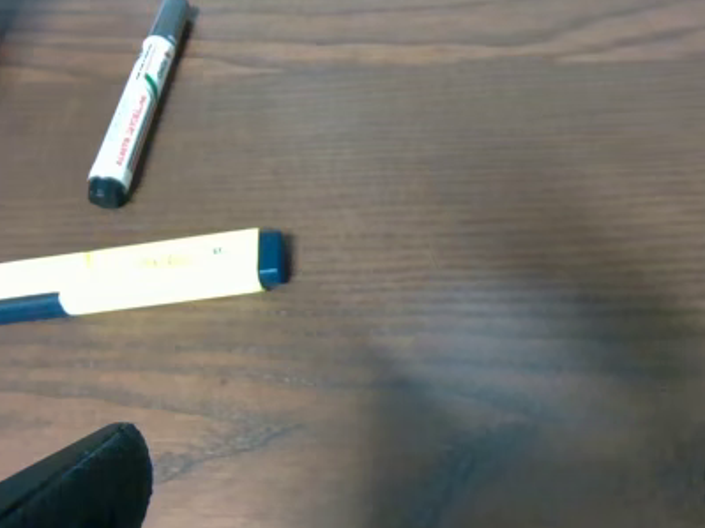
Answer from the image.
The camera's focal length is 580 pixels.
**Next: depth of the marker @ column 140, row 96 minus depth of the highlighter @ column 131, row 276. (in centimetres) Format: JSON**
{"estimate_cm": 5.6}

**What's the camera's distance to the point at column 502, row 158? (in centimetres) Format: JSON**
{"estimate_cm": 24.7}

**what is distance of the point at column 483, row 223 to the camera
(in centimetres) Format: JSON**
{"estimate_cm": 23.0}

**Tell me the distance from the viewpoint to the point at column 55, row 233. (in centimetres) Format: JSON**
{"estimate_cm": 26.1}

**Camera-to-point at column 195, row 458 range? (in centimetres) Format: JSON**
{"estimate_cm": 19.9}

**What's farther from the viewpoint: the point at column 152, row 271 or the point at column 274, row 527? Format: JSON**
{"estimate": "point at column 152, row 271"}

